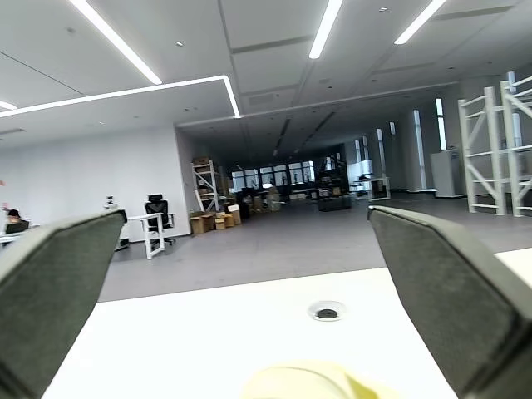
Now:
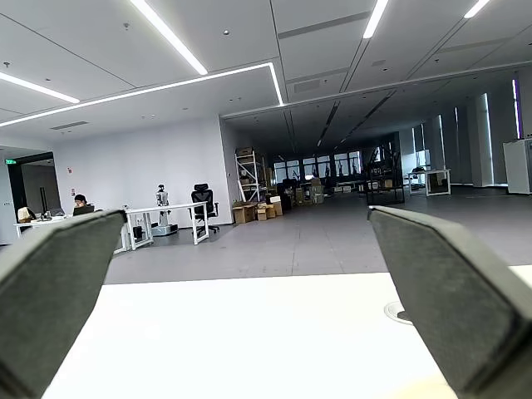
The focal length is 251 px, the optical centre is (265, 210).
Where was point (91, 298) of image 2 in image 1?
on the gripper
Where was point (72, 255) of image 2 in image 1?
on the gripper
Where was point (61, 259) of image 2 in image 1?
on the gripper
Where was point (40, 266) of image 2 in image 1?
on the gripper
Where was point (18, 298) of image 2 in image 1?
on the gripper
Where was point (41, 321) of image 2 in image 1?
on the gripper
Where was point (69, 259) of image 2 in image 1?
on the gripper
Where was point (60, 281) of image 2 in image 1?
on the gripper
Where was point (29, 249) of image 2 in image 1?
on the gripper
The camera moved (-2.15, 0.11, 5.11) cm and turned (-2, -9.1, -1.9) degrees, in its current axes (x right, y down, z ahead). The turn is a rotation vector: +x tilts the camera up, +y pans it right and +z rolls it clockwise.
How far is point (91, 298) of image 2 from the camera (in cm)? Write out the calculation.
Match in image 1: it moves with the camera, so can't triangulate
Depth: about 8.0 cm
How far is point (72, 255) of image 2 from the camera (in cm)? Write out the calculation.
Match in image 1: it moves with the camera, so can't triangulate
Depth: about 7.0 cm
